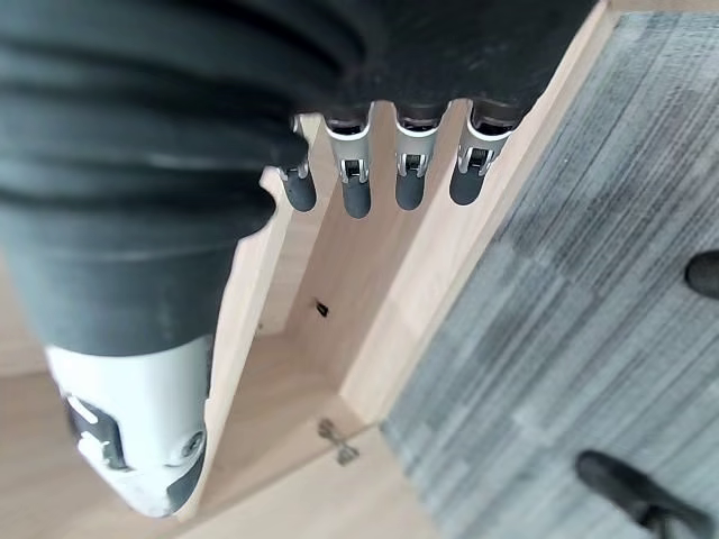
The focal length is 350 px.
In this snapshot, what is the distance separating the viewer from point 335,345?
788 millimetres

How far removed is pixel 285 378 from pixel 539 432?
47.6 cm

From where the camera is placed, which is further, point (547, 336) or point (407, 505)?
point (407, 505)

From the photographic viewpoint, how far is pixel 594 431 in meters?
0.552

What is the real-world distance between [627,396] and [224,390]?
1.865ft

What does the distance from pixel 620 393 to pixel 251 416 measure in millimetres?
592

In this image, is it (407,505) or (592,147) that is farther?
(407,505)

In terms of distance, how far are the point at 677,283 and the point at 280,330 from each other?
2.353 ft

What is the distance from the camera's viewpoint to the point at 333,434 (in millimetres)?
703

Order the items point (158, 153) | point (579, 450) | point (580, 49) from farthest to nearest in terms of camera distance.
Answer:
point (579, 450), point (580, 49), point (158, 153)

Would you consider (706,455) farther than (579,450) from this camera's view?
No

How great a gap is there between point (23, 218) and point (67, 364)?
2.4 centimetres

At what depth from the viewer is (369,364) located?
2.420 feet

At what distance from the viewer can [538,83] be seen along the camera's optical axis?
0.260ft

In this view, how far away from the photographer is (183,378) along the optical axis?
0.067 m

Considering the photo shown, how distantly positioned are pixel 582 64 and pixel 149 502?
64.0 cm

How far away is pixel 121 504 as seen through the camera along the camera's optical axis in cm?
45.7

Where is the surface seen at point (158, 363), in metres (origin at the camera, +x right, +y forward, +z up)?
(-0.031, 0.061, -0.013)

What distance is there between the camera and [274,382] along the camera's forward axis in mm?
718

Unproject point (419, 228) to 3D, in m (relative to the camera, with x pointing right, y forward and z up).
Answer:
(0.140, 0.642, 0.107)

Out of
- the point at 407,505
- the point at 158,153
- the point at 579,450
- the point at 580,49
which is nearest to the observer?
the point at 158,153

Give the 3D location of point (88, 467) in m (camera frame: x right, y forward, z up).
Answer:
(-0.343, 0.479, -0.244)

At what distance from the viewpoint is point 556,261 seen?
568mm
